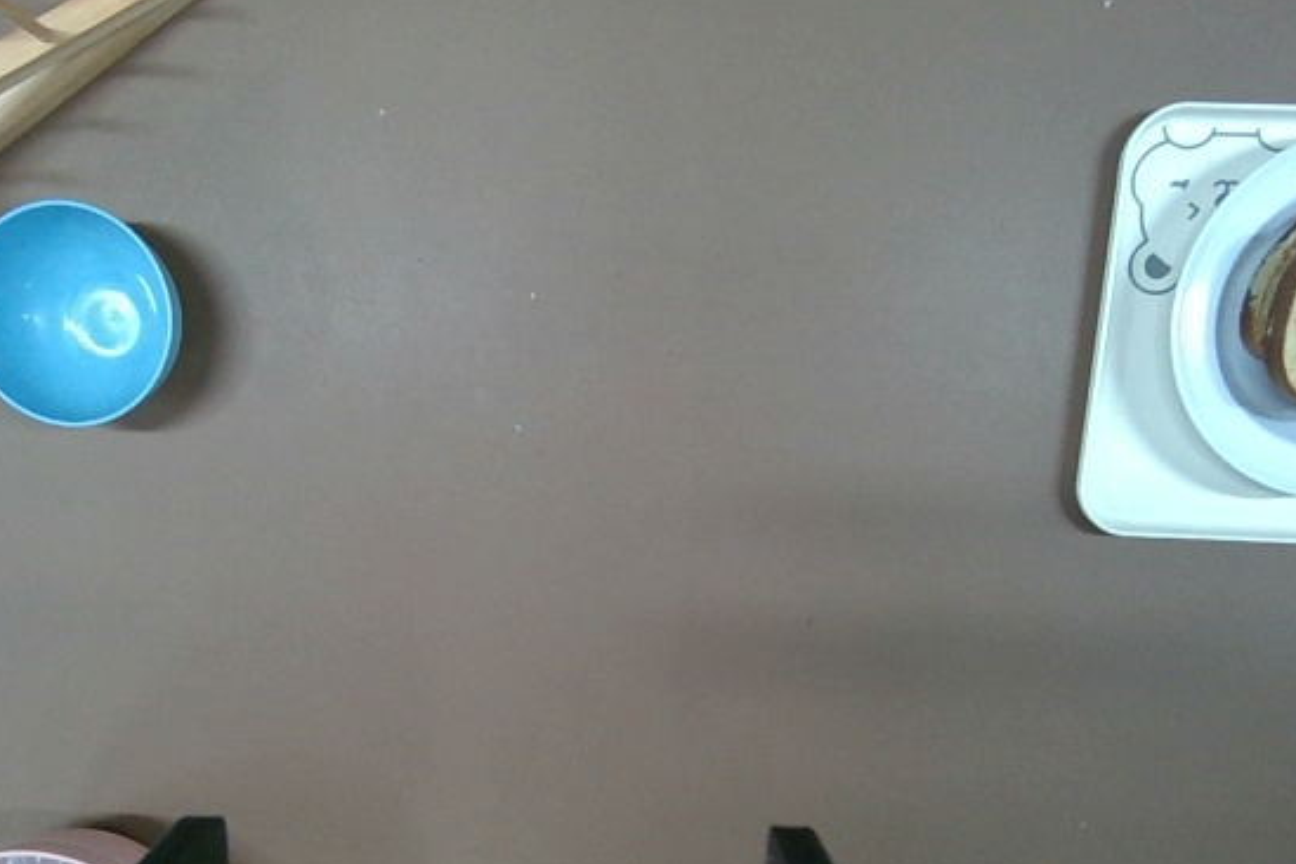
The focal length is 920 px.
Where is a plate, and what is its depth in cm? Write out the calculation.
Pixel: (1240, 411)
Edges: (1238, 187), (1238, 470)
Size in the image = 470 - 187 = 283 px
True size ≈ 17.6 cm
Distance = focal length × true size / size in the image = 920 × 17.6 / 283 = 57.2 cm
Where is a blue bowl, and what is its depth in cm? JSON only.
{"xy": [69, 308], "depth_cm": 59.2}
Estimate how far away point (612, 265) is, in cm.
59.1
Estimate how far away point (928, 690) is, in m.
0.63
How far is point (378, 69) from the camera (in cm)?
57.7
